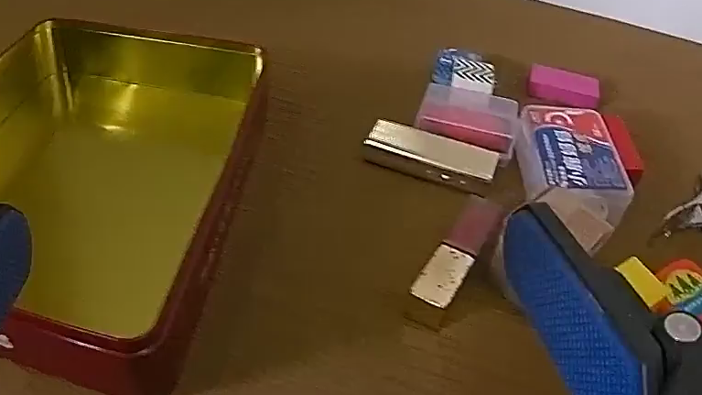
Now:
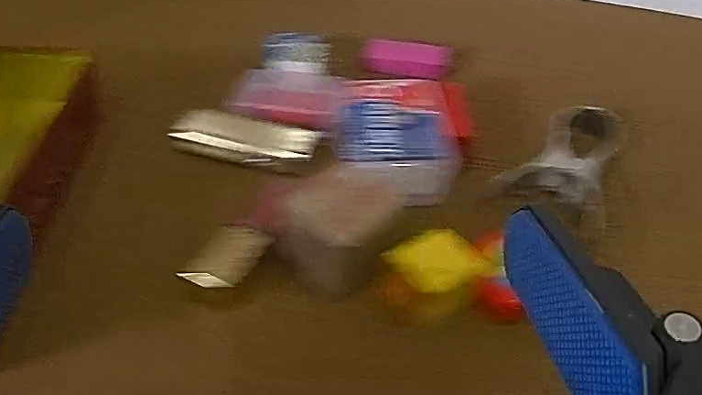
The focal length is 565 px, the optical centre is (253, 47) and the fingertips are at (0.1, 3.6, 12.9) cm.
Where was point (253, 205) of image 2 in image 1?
[452, 224]
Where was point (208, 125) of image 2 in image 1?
[399, 137]
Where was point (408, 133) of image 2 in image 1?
[591, 162]
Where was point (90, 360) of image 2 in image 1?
[302, 379]
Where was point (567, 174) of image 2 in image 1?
out of view
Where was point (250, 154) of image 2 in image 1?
[444, 171]
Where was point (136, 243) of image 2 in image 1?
[336, 256]
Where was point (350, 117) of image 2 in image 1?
[542, 143]
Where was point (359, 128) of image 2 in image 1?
[552, 154]
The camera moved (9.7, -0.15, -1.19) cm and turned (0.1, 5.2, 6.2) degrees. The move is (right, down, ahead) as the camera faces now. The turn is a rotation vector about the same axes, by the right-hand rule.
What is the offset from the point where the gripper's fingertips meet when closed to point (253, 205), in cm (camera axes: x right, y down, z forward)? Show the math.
Match in image 1: (452, 224)
Lens distortion: too large to triangulate
Depth by eye ≈ 33.0 cm
Right of the camera ≈ 0.0 cm
Down from the camera ≈ 9.5 cm
Offset = (right, down, depth) − fingertips = (0.0, 9.5, 33.0) − (0.1, 3.6, 12.9) = (-0.1, 5.9, 20.1) cm
Is that point where the fingertips would close? no
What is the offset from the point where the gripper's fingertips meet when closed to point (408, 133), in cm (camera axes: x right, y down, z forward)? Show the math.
Match in image 1: (591, 162)
Lens distortion: too large to triangulate
Depth by eye ≈ 32.9 cm
Right of the camera ≈ 9.4 cm
Down from the camera ≈ 5.2 cm
Offset = (right, down, depth) − fingertips = (9.4, 5.2, 32.9) − (0.1, 3.6, 12.9) = (9.3, 1.6, 20.0) cm
Is that point where the fingertips would close? no
